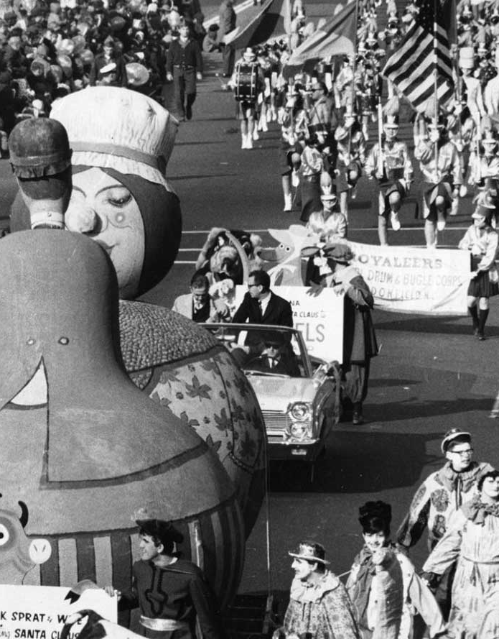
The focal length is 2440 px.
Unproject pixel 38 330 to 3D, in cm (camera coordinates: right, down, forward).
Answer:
(-104, 5, 1202)

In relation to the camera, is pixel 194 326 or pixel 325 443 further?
pixel 325 443

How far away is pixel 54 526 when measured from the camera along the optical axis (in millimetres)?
11843

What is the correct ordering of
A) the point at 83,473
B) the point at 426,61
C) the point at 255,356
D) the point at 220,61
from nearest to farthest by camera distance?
the point at 83,473 → the point at 255,356 → the point at 426,61 → the point at 220,61

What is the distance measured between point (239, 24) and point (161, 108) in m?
38.8

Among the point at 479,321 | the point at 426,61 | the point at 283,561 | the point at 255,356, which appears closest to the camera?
the point at 283,561

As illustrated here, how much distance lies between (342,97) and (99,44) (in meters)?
5.12

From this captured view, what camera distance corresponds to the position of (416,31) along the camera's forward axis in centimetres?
3603

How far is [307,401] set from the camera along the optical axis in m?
19.6

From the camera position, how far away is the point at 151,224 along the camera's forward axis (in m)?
14.1

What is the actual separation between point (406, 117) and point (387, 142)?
1158 cm

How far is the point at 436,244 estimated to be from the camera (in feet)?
99.4

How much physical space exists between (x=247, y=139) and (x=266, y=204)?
635 centimetres

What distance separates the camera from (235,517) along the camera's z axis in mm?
12638

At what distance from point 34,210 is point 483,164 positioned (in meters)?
19.1

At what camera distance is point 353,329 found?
869 inches

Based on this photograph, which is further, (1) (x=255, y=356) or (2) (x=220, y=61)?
(2) (x=220, y=61)

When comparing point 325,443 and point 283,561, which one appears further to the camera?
point 325,443

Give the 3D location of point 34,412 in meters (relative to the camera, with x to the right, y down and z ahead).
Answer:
(-1.06, 0.45, 12.00)

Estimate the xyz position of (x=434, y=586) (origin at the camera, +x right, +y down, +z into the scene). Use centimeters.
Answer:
(116, 168, 1540)

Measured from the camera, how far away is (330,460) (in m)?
20.6

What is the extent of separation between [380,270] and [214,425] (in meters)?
13.2

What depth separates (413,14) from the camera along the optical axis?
136 feet
